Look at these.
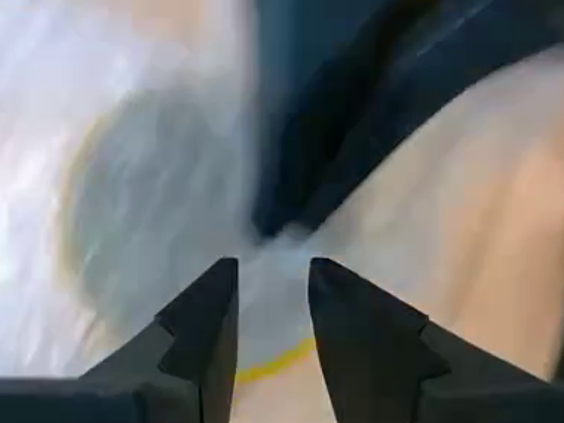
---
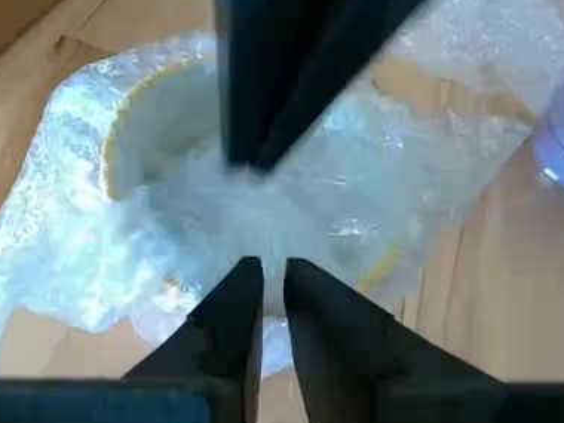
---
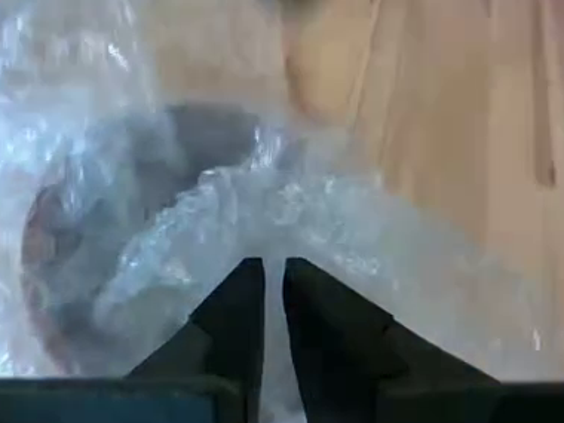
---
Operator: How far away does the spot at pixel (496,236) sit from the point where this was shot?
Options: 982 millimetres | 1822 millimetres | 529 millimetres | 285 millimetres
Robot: 285 millimetres
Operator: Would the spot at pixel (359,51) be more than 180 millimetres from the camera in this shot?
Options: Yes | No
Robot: Yes
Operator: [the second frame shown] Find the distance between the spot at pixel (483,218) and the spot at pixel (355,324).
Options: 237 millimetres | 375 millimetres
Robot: 237 millimetres
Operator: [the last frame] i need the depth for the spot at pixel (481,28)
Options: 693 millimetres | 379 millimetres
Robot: 379 millimetres
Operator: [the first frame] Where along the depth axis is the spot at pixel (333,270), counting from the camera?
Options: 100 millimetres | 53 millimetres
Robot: 100 millimetres
